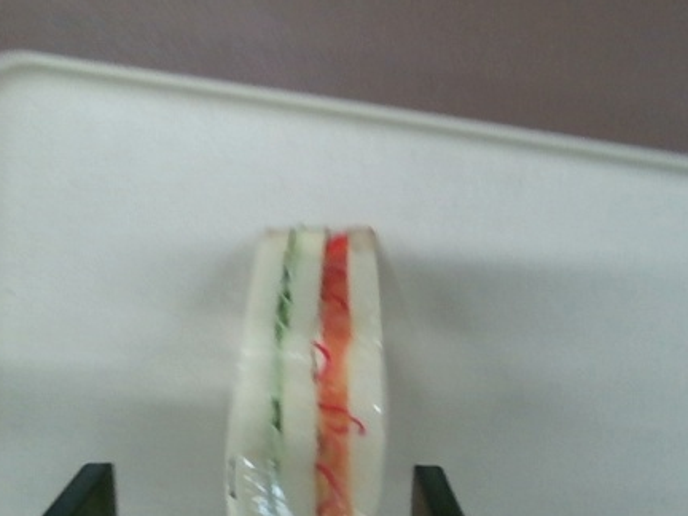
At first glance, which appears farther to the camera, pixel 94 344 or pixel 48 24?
pixel 94 344

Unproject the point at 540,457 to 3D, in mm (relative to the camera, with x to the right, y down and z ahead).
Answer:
(90, 92, 284)

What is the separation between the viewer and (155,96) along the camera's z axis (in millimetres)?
249

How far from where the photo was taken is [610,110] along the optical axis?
0.261m

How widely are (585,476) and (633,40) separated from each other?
0.191 m

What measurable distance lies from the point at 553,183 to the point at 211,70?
149 mm

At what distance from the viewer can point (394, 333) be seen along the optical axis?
270 millimetres

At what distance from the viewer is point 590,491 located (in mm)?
289

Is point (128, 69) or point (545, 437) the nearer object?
point (128, 69)

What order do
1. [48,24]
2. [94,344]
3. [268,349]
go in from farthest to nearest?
[94,344], [48,24], [268,349]

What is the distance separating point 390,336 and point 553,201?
0.293ft

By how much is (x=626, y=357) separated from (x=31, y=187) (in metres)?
0.268

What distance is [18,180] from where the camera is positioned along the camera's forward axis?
25.1 cm

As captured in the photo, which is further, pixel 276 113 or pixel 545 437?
pixel 545 437

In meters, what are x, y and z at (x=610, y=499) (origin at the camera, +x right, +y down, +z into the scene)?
(0.125, 0.113, 0.290)

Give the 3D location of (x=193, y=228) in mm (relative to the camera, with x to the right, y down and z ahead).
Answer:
(-64, -12, 259)

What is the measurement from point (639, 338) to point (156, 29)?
243mm

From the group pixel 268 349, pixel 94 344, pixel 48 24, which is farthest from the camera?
pixel 94 344

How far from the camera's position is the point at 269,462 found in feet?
0.640

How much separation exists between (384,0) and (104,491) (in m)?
0.204

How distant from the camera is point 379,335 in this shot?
8.36 inches

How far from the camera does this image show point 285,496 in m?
0.194

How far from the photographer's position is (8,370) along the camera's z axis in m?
0.264
